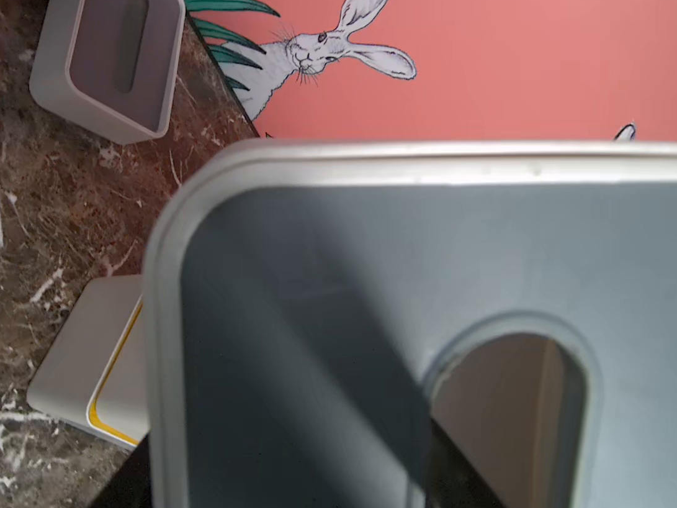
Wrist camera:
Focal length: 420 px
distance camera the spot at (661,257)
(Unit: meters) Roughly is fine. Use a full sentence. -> The spot at (661,257) sits 0.08 m from the camera.
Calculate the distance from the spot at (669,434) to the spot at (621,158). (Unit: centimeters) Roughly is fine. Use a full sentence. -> The estimated distance from the spot at (621,158) to the spot at (669,434) is 5 cm.
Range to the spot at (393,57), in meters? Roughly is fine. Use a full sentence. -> Relative to the camera, the spot at (393,57) sits at a depth of 0.60 m.
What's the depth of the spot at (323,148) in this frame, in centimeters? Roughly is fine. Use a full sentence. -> Relative to the camera, the spot at (323,148) sits at a depth of 6 cm.
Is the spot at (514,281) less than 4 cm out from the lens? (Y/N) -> N
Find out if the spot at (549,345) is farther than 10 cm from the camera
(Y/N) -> N
